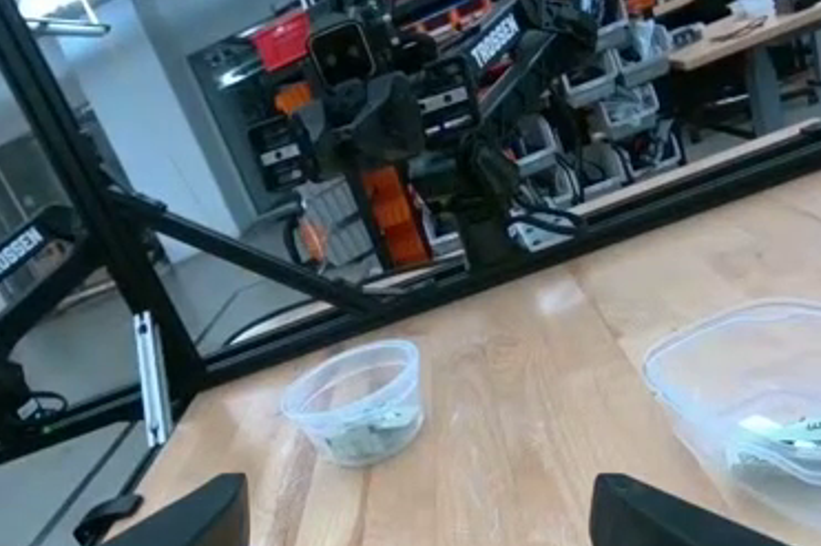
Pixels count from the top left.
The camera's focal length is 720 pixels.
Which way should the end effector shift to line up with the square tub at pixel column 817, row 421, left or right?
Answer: Right.
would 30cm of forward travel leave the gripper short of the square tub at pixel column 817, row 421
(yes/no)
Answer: No.
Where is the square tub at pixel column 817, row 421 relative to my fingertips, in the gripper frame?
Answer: Right: 21.7cm, then down: 8.5cm, then forward: 22.2cm.
